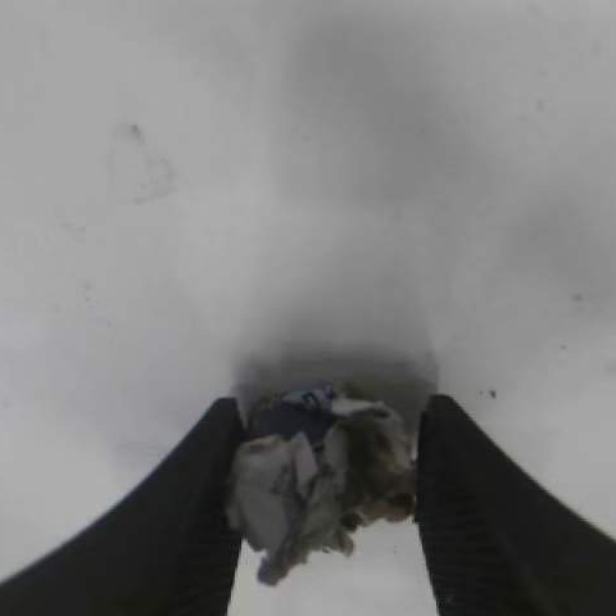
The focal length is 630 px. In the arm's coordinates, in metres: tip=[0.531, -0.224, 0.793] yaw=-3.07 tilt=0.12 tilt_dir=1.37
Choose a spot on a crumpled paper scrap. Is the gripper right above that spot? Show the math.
Crumpled paper scrap: at (313, 481)
Going straight down, the gripper lands at: (328, 415)
Error right in the picture ≈ -0.002 m
Error up in the picture ≈ 0.003 m
Picture right, in the arm's axes = (cos(yaw), sin(yaw)) = (cos(-3.07), sin(-3.07)) = (-0.997, -0.072)
Picture up, in the arm's axes = (-sin(yaw), cos(yaw)) = (0.072, -0.997)
Move = error right × picture right + error up × picture up = -0.002 × (-0.997, -0.072) + 0.003 × (0.072, -0.997) = (0.002, -0.003) m
Goal = tip + move = (0.531, -0.224) + (0.002, -0.003) = (0.533, -0.227) m
Distance to move = √(0.002² + (-0.003)²) = 0.004 m
Lined up (within 0.02 m)? 0.004 < 0.02, so yes
